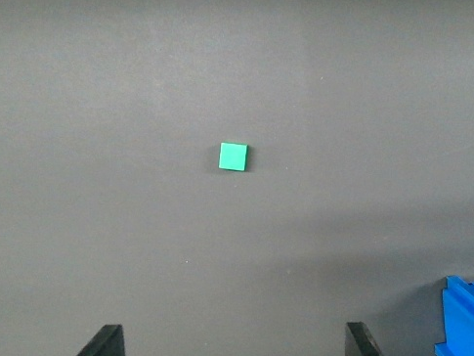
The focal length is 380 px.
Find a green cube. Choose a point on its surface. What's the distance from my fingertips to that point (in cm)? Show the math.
Where the fingertips would meet: at (236, 349), depth ≈ 16.4 cm
Green cube: at (234, 153), depth ≈ 52.4 cm
Forward = object depth - fingertip depth = 52.4 - 16.4 = 36.0 cm
Right of the fingertips ≈ -2.6 cm
Down from the fingertips ≈ -13.5 cm
Straight-line distance = √(forward² + right² + down²) = √(36.0² + (-2.6)² + (-13.5)²) = 38.5 cm
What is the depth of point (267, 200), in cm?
56.7
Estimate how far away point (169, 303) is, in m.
0.604
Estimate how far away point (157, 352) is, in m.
0.622
